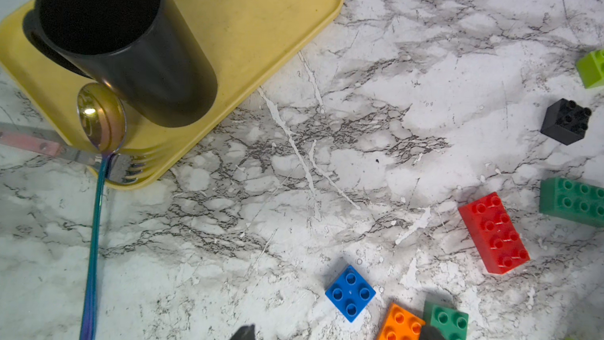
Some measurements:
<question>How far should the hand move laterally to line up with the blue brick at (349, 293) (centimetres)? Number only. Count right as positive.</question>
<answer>1.4</answer>
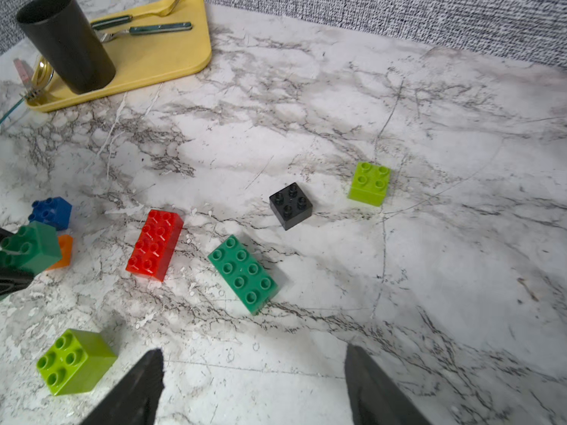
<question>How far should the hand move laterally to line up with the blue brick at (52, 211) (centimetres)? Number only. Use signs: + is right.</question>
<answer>-23.1</answer>
